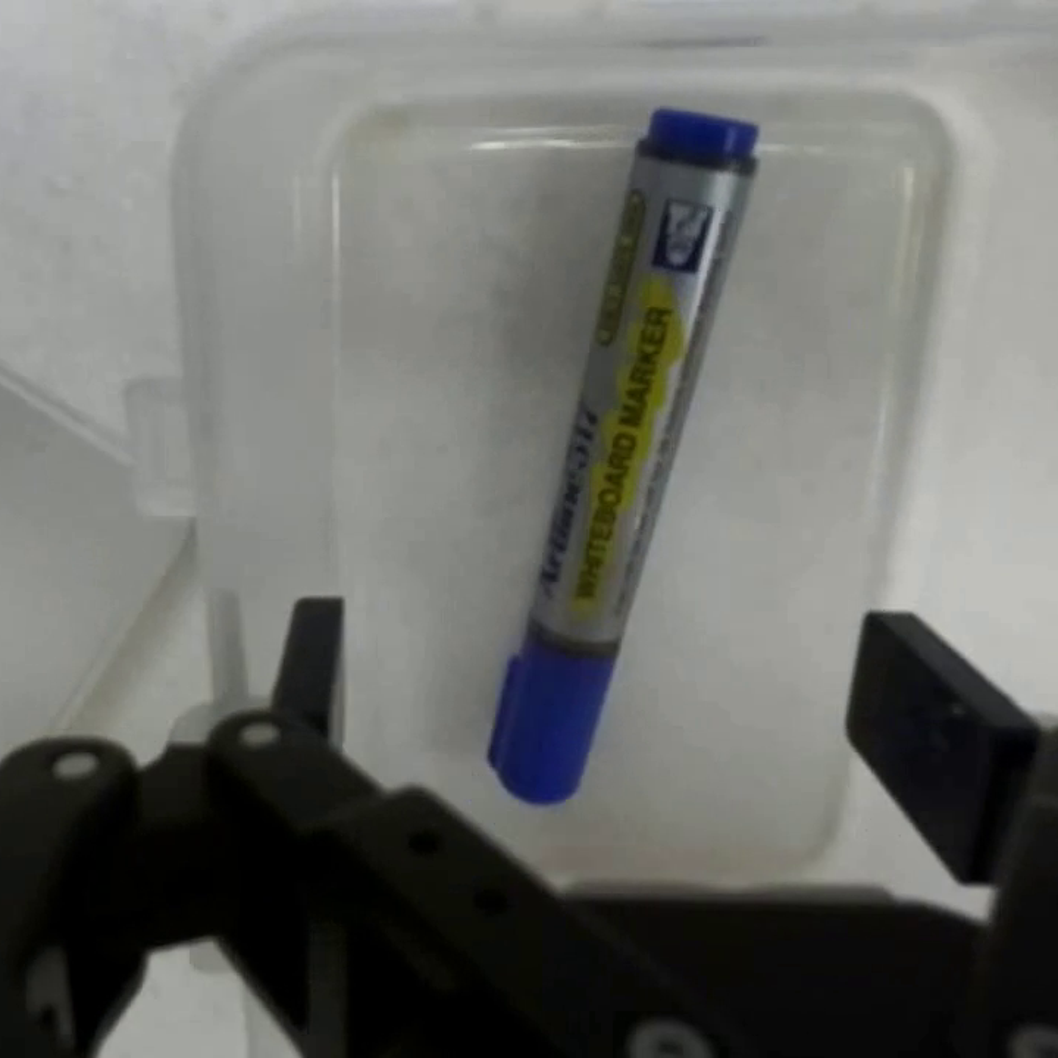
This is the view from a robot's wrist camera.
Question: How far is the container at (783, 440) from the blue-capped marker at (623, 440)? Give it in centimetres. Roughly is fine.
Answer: Around 4 centimetres.

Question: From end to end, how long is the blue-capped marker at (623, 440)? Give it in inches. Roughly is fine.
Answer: Around 5 inches.

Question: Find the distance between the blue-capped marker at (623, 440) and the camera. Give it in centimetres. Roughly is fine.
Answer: Around 18 centimetres.

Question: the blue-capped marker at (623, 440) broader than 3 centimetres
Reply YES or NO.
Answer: NO.

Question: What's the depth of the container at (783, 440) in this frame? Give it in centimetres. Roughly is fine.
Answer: Around 20 centimetres.

